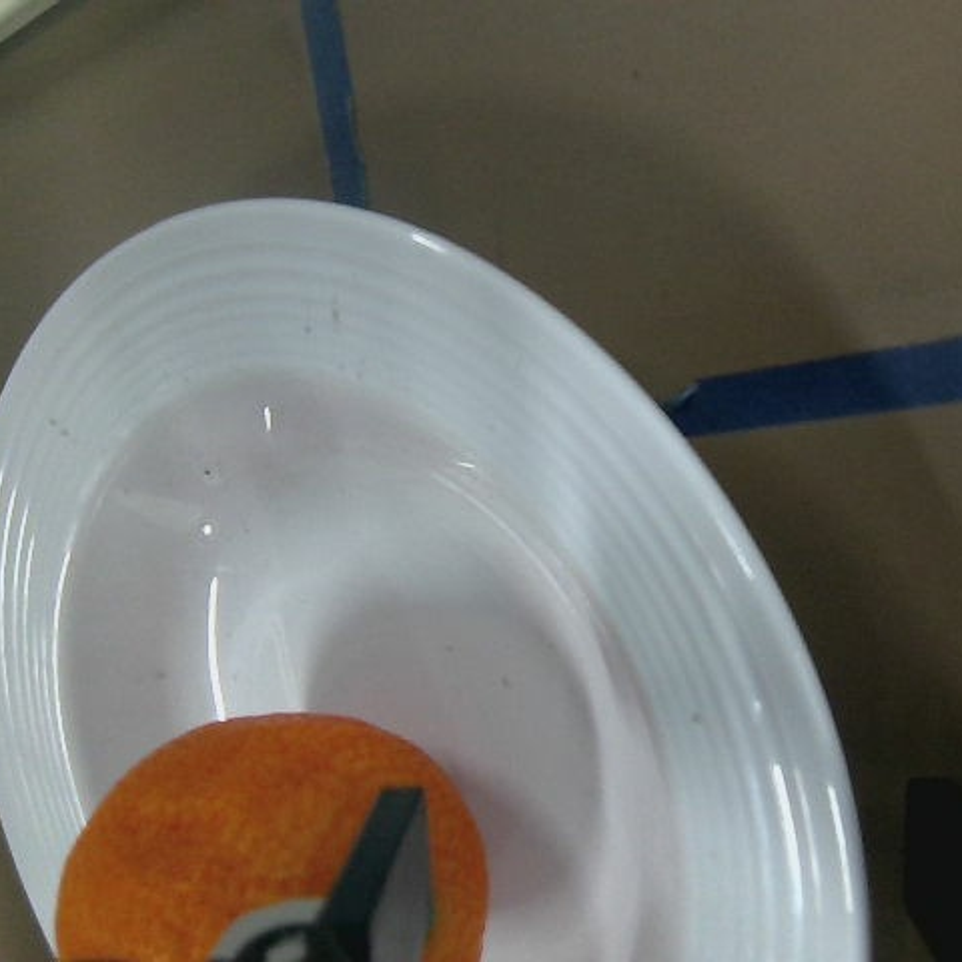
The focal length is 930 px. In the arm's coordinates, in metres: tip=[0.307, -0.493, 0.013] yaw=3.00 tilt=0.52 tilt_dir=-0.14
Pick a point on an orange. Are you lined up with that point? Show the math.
Orange: at (239, 820)
Going straight down, the gripper lands at: (664, 822)
Gap right in the image ≈ -0.057 m
Gap up in the image ≈ 0.005 m
Image right, in the arm's axes = (cos(yaw), sin(yaw)) = (cos(3.00), sin(3.00)) = (-0.990, 0.141)
Image up, in the arm's axes = (-sin(yaw), cos(yaw)) = (-0.141, -0.990)
Move = gap right × image right + gap up × image up = -0.057 × (-0.990, 0.141) + 0.005 × (-0.141, -0.990) = (0.056, -0.013) m
New position = tip + move = (0.307, -0.493) + (0.056, -0.013) = (0.363, -0.506) m
Length of the move = √(0.056² + (-0.013)²) = 0.057 m
Lined up (within 0.02 m)? 0.057 ≥ 0.02, so no
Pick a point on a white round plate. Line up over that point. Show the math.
White round plate: at (305, 461)
Going straight down, the gripper lands at: (664, 822)
Gap right in the image ≈ -0.075 m
Gap up in the image ≈ 0.061 m
Image right, in the arm's axes = (cos(yaw), sin(yaw)) = (cos(3.00), sin(3.00)) = (-0.990, 0.141)
Image up, in the arm's axes = (-sin(yaw), cos(yaw)) = (-0.141, -0.990)
Move = gap right × image right + gap up × image up = -0.075 × (-0.990, 0.141) + 0.061 × (-0.141, -0.990) = (0.066, -0.071) m
New position = tip + move = (0.307, -0.493) + (0.066, -0.071) = (0.373, -0.564) m
Length of the move = √(0.066² + (-0.071)²) = 0.097 m
Already lined up (within 0.02 m)? 0.097 ≥ 0.02, so no
